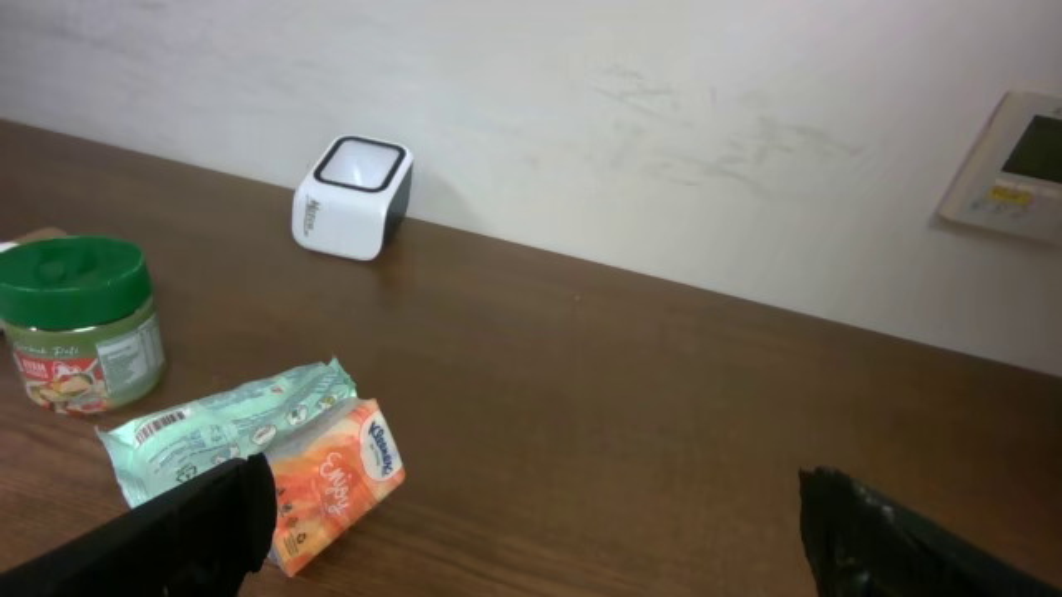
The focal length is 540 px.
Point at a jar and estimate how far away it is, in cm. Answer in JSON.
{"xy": [78, 320], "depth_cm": 27.7}
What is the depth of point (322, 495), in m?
0.247
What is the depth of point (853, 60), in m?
0.504
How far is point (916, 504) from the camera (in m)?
0.372
